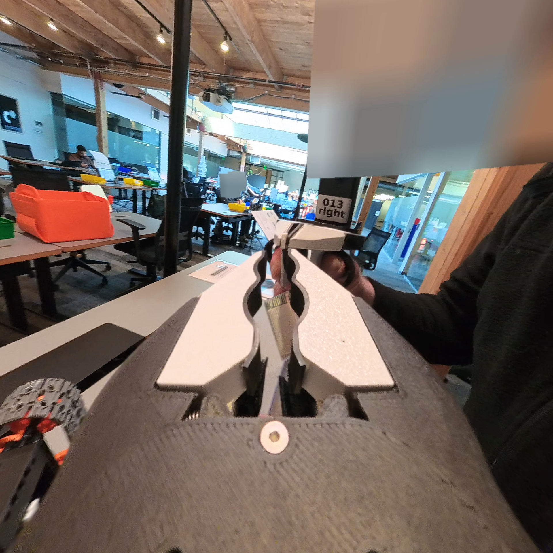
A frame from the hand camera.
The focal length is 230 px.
Let me know the depth of the black pole near (179,134). Round it.
=> Approximately 76 cm
farther from camera: the black mat near (90,347) than the surface at (292,53)? True or false?
=> False
Estimate the true distance between the black mat near (90,347) and the black pole near (179,134). Round it.
=> Approximately 68 cm
